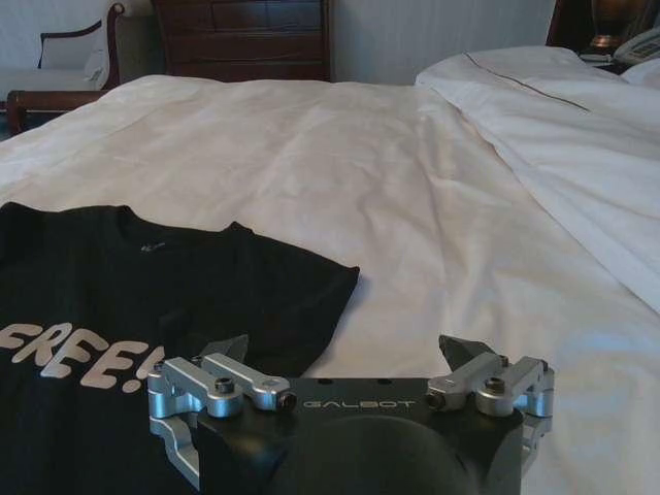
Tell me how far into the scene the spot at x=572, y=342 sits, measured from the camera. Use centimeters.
35.5
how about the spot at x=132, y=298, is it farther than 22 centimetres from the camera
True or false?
true
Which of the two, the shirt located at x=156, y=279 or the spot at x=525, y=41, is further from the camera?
spot at x=525, y=41
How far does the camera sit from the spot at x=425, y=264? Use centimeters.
46.3
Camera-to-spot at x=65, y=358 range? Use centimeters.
35.2
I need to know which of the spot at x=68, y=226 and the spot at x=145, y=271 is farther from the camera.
spot at x=68, y=226
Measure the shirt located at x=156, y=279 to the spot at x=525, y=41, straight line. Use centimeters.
329.9
